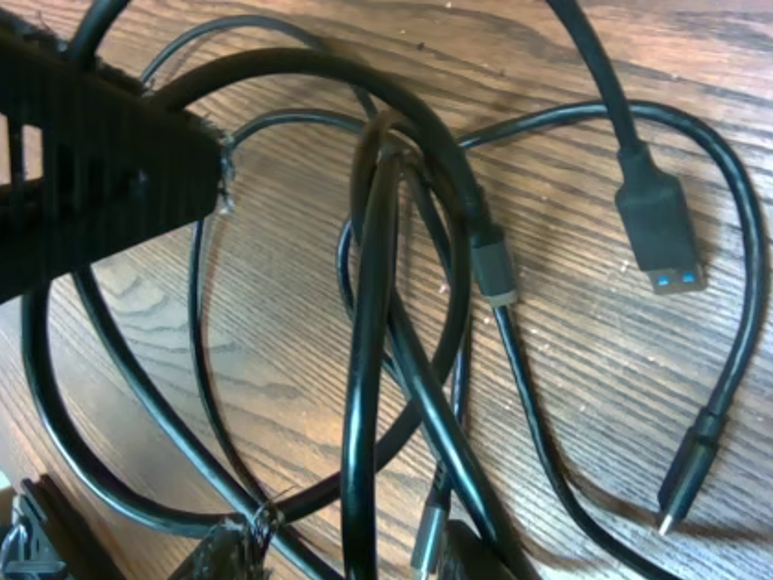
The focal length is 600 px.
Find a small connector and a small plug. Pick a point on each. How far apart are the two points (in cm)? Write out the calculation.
Small connector: at (650, 196), depth ≈ 13.9 cm
Small plug: at (687, 472), depth ≈ 15.6 cm
Gap in the image plane ≈ 7.1 cm
Depth gap = 15.6 - 13.9 = 1.7 cm
Straight-line distance = √(gap in the image plane² + depth gap²) = √(7.1² + 1.7²) = 7.3 cm
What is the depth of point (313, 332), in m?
0.26
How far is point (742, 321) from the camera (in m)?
0.15
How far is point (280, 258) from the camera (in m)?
0.27
